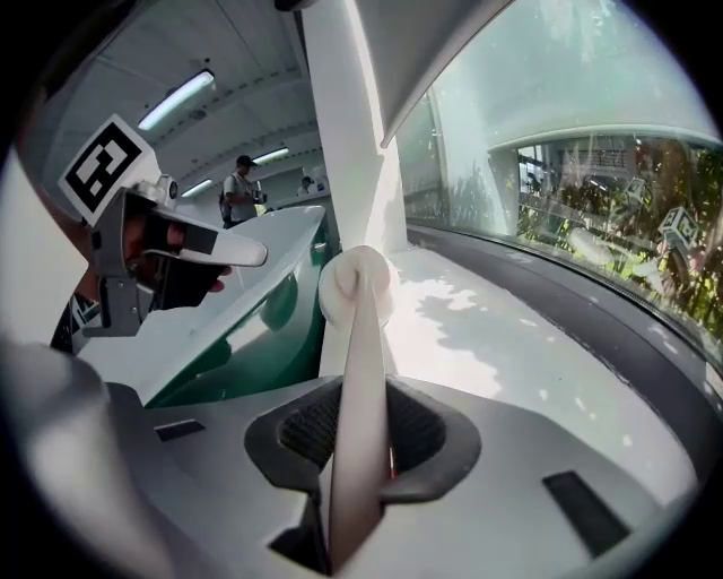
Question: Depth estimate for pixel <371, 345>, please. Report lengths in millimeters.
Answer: about 110 mm

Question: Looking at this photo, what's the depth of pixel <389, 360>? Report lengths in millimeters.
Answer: about 163 mm

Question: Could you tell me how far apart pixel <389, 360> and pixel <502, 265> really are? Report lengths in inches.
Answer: about 9.4 in

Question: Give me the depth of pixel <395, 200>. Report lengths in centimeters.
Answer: about 47.7 cm

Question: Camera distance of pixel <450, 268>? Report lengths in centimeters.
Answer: about 34.7 cm

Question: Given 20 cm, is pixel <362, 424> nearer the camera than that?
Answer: yes

